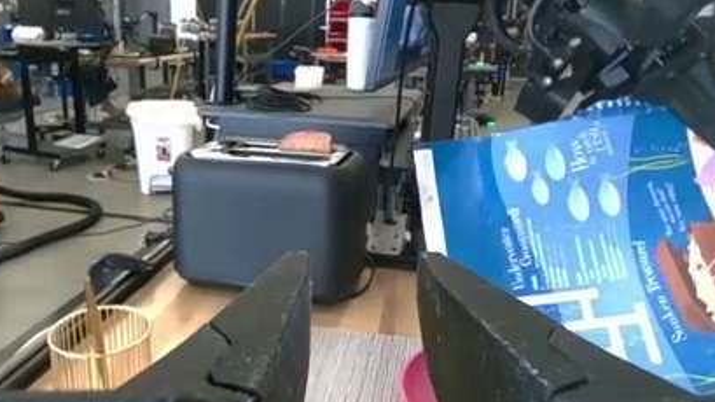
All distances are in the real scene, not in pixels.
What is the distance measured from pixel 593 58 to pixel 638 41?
4.1cm

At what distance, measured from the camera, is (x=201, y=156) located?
0.69 meters

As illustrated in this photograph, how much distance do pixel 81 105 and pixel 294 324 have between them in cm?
517.0

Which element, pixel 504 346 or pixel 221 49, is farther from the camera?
pixel 221 49

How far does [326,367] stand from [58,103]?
5.21 meters

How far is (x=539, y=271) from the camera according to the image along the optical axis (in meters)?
0.36

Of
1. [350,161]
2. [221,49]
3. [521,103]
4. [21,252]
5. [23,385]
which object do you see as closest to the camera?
[521,103]

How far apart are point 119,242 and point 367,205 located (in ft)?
8.74

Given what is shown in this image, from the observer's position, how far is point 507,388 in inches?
2.76

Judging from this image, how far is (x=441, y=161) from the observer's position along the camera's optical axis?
379mm

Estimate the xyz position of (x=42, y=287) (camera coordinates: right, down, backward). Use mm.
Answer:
(-1438, 396, -2493)

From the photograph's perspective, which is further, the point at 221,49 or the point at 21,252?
the point at 21,252

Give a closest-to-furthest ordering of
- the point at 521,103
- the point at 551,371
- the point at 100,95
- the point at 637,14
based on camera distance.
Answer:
the point at 551,371
the point at 637,14
the point at 521,103
the point at 100,95

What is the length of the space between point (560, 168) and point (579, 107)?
48mm

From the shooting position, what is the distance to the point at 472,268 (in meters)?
0.36

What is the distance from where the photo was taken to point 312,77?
1.63m

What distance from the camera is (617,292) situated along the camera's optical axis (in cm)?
35.5

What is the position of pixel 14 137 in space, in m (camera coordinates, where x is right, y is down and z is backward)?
(-2.795, -0.518, -4.384)

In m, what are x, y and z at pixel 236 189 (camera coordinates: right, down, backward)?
(-0.147, -0.014, -0.677)

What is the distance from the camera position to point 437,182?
0.38 m

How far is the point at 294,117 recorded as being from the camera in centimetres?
120.5

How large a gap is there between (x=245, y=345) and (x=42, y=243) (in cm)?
335.6

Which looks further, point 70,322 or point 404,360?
point 404,360
